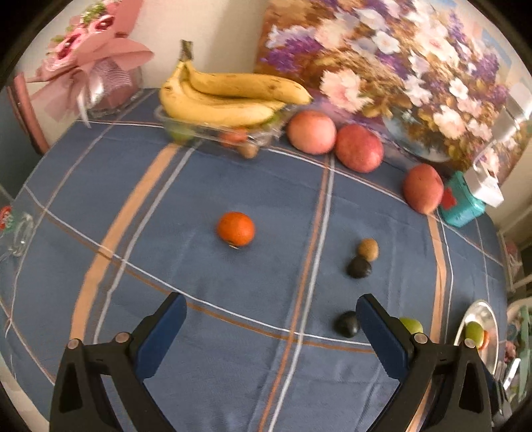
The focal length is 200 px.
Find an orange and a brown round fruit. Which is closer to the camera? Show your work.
Orange: at (235, 229), depth ≈ 18.9 cm
Brown round fruit: at (368, 249), depth ≈ 21.1 cm
Depths: 18.9 < 21.1
Closer to the camera: orange
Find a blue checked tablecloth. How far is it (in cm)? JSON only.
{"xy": [233, 186], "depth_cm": 24.4}
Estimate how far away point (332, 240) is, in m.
0.23
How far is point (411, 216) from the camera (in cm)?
26.7
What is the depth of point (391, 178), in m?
0.30
